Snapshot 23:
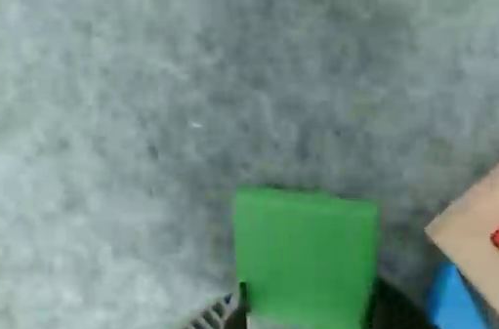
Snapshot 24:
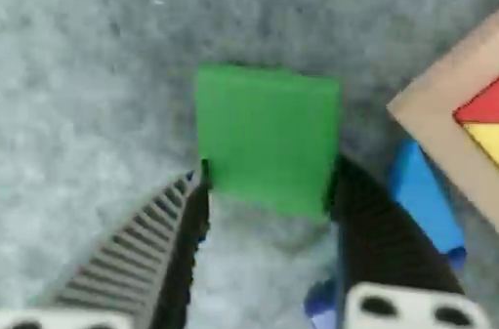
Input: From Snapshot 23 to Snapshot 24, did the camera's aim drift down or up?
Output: Down.
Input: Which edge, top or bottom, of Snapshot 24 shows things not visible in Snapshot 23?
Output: Bottom.
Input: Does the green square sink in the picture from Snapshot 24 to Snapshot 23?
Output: Yes.
